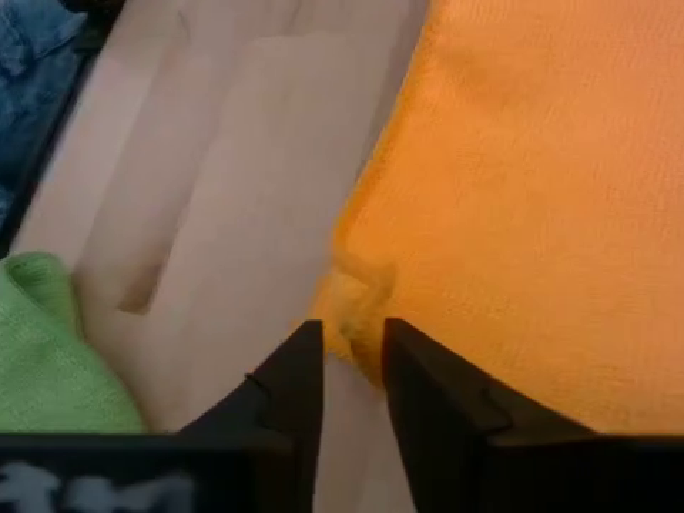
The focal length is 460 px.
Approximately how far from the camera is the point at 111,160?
0.683ft

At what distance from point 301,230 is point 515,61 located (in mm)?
89

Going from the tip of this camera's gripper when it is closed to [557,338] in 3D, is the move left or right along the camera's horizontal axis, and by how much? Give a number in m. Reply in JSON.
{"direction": "right", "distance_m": 0.054}

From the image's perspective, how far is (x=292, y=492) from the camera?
0.058 metres

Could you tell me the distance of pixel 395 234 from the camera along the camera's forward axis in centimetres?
14.5

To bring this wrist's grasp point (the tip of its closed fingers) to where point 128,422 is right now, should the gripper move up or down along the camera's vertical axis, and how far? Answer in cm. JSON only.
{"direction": "down", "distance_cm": 3.6}

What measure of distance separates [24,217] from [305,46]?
15.7 cm

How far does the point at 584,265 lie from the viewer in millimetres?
130

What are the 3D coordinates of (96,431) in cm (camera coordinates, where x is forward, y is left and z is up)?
(14.4, 8.1, -5.7)

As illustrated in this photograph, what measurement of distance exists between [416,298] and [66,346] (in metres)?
0.120

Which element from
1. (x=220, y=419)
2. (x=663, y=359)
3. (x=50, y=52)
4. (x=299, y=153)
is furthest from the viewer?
(x=50, y=52)

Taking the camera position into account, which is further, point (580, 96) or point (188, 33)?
point (188, 33)

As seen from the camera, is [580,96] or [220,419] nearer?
[220,419]

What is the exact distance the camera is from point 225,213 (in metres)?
0.178

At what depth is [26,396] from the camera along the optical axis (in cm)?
14.3

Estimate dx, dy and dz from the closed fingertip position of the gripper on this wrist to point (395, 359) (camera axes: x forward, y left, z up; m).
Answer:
(-0.017, -0.008, -0.002)

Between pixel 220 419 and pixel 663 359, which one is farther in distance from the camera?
pixel 663 359

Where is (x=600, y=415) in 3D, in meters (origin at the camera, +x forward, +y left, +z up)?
(0.117, -0.063, -0.039)

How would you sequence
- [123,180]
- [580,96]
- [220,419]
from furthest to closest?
[123,180] > [580,96] > [220,419]

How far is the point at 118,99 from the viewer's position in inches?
8.74

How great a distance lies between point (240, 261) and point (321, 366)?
0.092 metres

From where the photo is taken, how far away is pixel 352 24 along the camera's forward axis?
0.628 feet

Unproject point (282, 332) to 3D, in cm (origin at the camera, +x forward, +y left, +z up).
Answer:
(15.4, 2.0, -2.6)

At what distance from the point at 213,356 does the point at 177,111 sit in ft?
0.380

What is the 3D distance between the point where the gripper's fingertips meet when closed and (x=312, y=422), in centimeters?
3.5

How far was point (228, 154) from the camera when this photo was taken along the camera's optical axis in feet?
0.616

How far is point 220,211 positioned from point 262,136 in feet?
0.117
